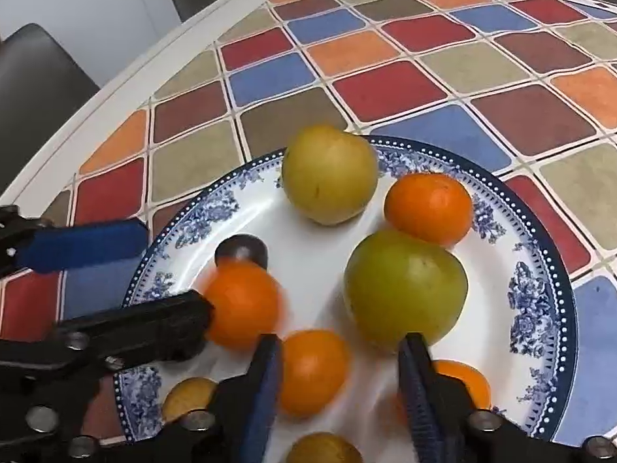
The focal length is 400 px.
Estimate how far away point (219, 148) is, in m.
0.275
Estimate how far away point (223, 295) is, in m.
0.143
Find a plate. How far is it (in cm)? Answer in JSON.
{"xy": [517, 330], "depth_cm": 15.3}
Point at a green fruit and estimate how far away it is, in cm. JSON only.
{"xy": [404, 283], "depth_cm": 13.6}
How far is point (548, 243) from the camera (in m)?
0.167
